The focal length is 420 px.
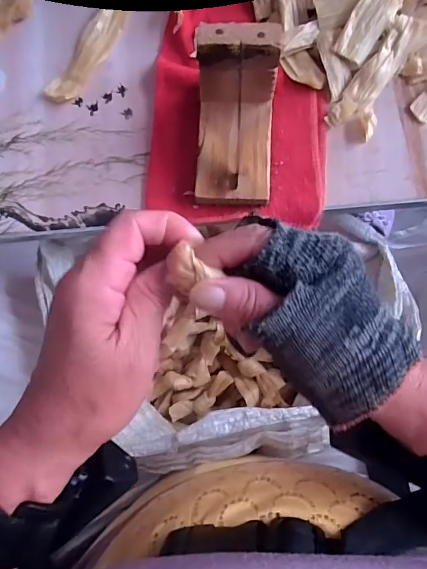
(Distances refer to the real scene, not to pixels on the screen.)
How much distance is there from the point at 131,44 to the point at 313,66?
167 mm

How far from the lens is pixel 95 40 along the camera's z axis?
383 mm

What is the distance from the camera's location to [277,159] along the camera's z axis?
35.9 cm

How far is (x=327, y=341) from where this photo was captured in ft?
0.616

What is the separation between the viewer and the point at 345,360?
190 millimetres

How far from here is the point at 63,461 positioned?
0.195 m

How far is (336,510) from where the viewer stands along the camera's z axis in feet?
0.816

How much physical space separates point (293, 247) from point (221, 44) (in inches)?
7.23

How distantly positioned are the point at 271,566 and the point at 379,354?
10.8cm

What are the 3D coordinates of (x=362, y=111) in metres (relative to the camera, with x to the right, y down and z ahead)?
(0.129, -0.149, 0.364)

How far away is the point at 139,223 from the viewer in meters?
0.204

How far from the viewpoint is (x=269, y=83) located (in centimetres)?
33.1

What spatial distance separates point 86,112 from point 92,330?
268 mm

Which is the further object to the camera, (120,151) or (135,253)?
(120,151)

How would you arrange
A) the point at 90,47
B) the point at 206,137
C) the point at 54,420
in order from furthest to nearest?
1. the point at 90,47
2. the point at 206,137
3. the point at 54,420

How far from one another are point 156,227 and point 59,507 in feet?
0.484

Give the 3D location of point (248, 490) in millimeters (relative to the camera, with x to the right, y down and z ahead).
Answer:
(21, 128, 261)

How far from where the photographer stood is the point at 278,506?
0.814 feet

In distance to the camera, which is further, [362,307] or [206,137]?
[206,137]

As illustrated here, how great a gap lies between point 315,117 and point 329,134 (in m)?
0.019

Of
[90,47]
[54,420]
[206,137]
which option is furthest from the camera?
[90,47]

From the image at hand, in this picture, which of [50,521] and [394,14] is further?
[394,14]

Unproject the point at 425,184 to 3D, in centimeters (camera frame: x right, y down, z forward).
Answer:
(18.0, -8.5, 35.7)
